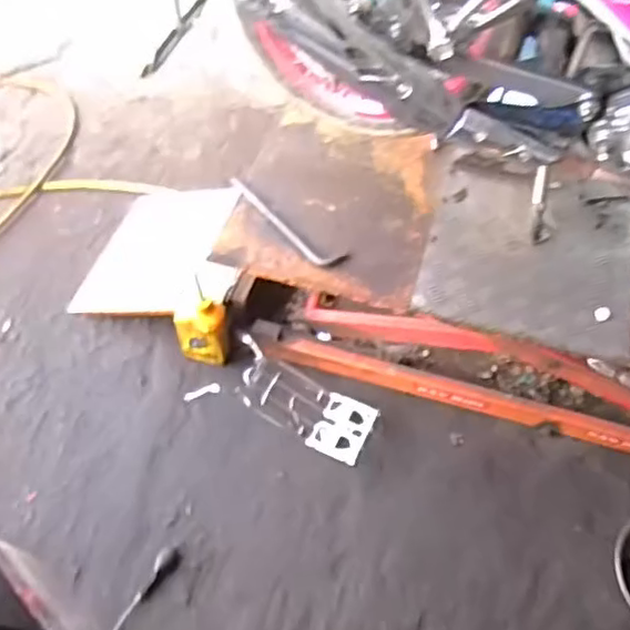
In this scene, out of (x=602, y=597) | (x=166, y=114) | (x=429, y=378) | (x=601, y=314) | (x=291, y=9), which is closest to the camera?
(x=291, y=9)

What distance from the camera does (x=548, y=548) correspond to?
1382 millimetres

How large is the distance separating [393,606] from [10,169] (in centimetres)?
159.1

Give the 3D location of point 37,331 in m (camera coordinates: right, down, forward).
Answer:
(-0.673, 0.041, 1.670)

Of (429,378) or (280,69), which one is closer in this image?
(280,69)

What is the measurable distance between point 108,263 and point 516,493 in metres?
1.16

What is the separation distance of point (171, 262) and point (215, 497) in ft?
2.04

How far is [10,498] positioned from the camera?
141.3cm

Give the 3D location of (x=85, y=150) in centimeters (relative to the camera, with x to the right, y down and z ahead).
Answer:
(-67.8, -48.7, 205.2)

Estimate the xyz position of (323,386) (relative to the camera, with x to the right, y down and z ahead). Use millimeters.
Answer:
(20, 166, 1554)

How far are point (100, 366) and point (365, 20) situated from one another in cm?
98.1

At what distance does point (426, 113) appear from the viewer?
1.07 metres

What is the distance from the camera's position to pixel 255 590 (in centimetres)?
132.3

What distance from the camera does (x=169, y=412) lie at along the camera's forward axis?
4.974ft

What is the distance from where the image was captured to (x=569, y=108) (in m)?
1.09

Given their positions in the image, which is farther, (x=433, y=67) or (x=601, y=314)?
(x=601, y=314)

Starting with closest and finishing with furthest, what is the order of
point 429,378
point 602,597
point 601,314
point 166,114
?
point 601,314
point 602,597
point 429,378
point 166,114

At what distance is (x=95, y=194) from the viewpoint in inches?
75.85

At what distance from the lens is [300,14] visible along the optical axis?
100.4cm

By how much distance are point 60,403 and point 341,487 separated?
2.185 ft

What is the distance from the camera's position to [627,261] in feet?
4.29

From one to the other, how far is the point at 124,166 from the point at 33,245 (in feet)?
1.19

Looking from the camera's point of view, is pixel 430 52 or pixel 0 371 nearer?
pixel 430 52
